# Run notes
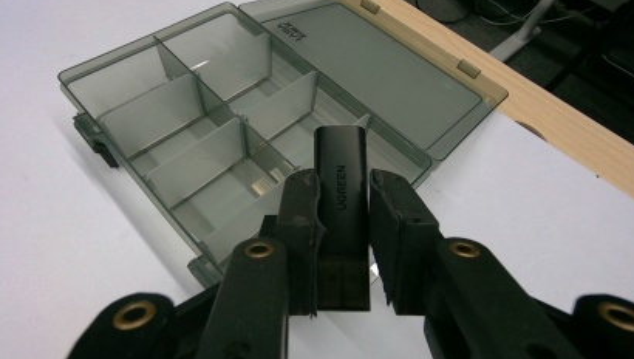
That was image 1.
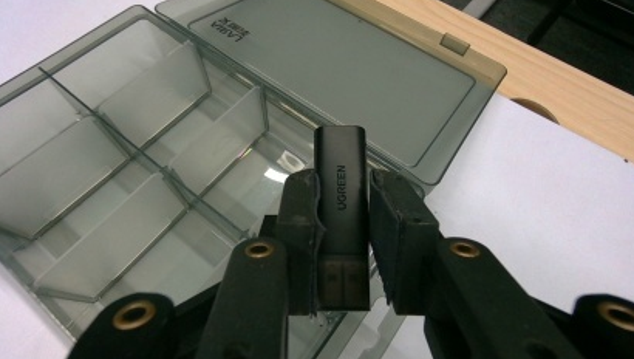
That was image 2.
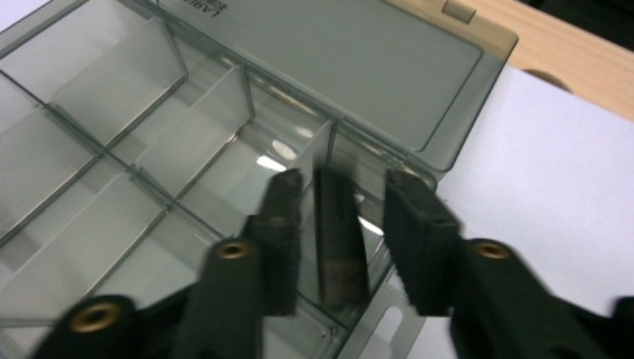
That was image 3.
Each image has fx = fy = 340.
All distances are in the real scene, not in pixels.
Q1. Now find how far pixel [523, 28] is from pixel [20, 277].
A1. 331 mm

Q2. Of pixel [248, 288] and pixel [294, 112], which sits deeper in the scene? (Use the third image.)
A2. That's pixel [294, 112].

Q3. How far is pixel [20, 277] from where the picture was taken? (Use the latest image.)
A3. I'd say 107 mm.

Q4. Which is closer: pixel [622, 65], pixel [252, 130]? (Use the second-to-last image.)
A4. Pixel [252, 130] sits closer.

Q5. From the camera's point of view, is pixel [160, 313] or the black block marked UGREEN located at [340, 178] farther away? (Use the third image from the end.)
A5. Farther: the black block marked UGREEN located at [340, 178]

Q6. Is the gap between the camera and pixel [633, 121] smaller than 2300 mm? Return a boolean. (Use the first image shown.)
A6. true

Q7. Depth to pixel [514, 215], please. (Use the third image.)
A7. Its depth is about 169 mm.

